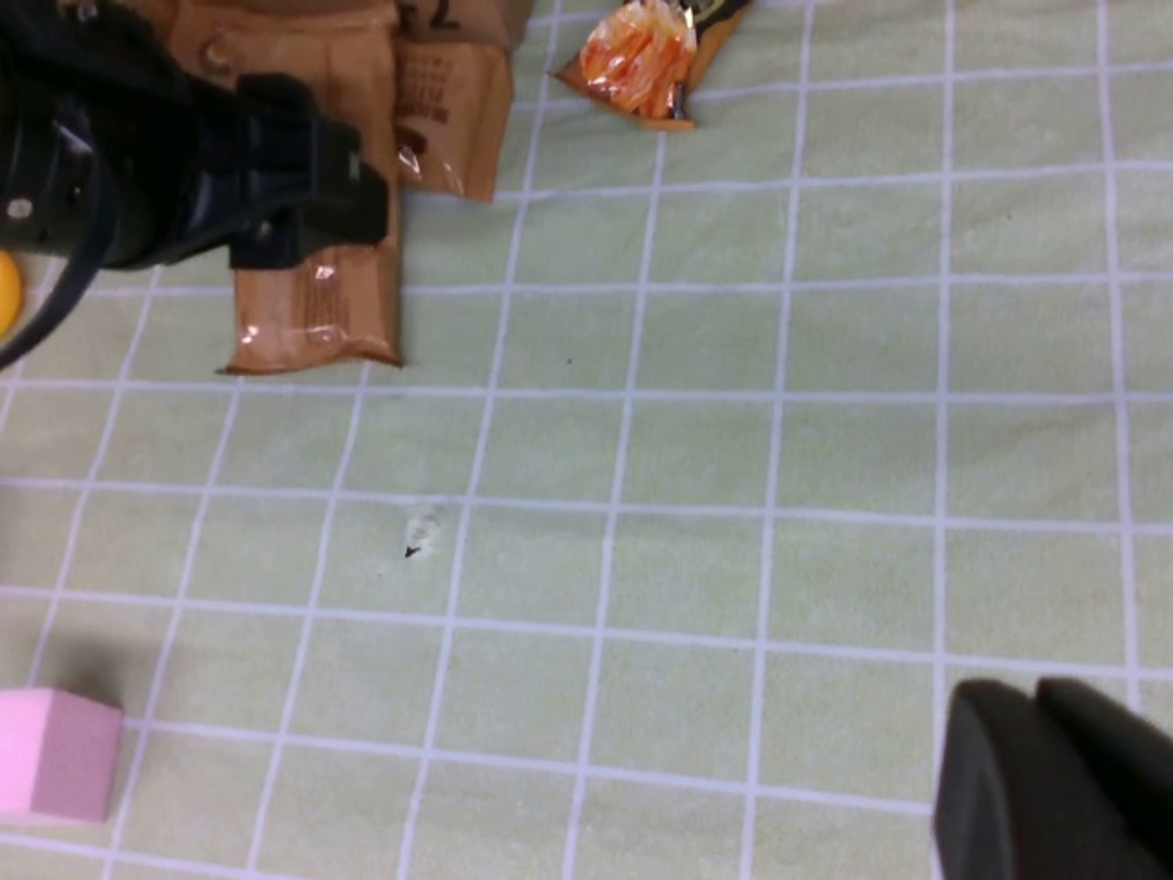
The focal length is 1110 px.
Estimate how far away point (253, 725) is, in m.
0.346
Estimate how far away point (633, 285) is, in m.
0.375
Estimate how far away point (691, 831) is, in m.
0.303
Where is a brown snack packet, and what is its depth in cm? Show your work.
Position in the image: (453, 101)
Endpoints: (448, 193), (455, 45)
Size in pixels = √((455 - 448)² + (193 - 45)²) = 148 px
Physical size ≈ 5.7 cm
Distance = focal length · physical size / size in pixels = 1110 · 5.7 / 148 = 42.8 cm
